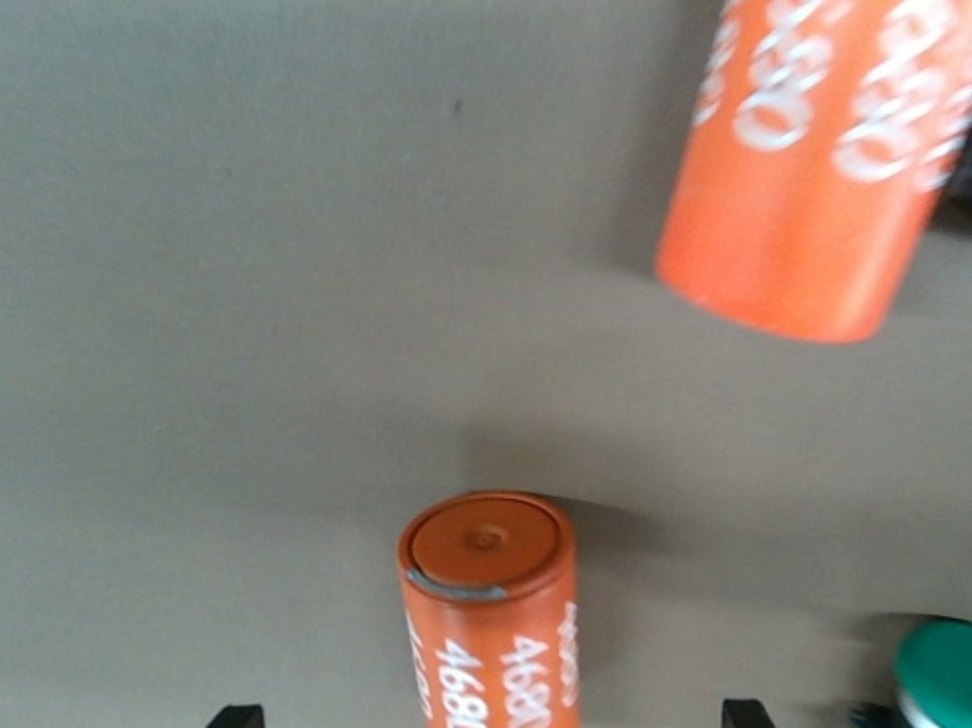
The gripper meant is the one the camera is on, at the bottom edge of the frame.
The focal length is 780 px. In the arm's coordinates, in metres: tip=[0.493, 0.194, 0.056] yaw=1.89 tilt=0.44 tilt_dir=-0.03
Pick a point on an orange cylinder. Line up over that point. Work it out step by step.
Orange cylinder: pixel (491, 647)
Going straight down, the gripper lands at: (521, 631)
Error right in the image ~ -0.007 m
Error up in the image ~ -0.003 m
Image right, in the arm's axes = (cos(yaw), sin(yaw)) = (cos(1.89), sin(1.89)) = (-0.314, 0.949)
Image up, in the arm's axes = (-sin(yaw), cos(yaw)) = (-0.949, -0.314)
Move = error right * image right + error up * image up = -0.007 * (-0.314, 0.949) + (-0.003) * (-0.949, -0.314) = (0.005, -0.006) m
New position = tip + move = (0.493, 0.194) + (0.005, -0.006) = (0.498, 0.188) m
Length of the move = sqrt(0.005**2 + (-0.006)**2) = 0.008 m
Lined up before the move (within 0.02 m)? 0.008 < 0.02, so yes
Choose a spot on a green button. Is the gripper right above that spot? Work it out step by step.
Green button: pixel (961, 707)
Going straight down, the gripper lands at: (521, 631)
Error right in the image ~ 0.109 m
Error up in the image ~ -0.022 m
Image right, in the arm's axes = (cos(yaw), sin(yaw)) = (cos(1.89), sin(1.89)) = (-0.314, 0.949)
Image up, in the arm's axes = (-sin(yaw), cos(yaw)) = (-0.949, -0.314)
Move = error right * image right + error up * image up = 0.109 * (-0.314, 0.949) + (-0.022) * (-0.949, -0.314) = (-0.013, 0.110) m
New position = tip + move = (0.493, 0.194) + (-0.013, 0.110) = (0.480, 0.304) m
Length of the move = sqrt((-0.013)**2 + 0.110**2) = 0.111 m
Lined up (within 0.02 m)? 0.111 >= 0.02, so no
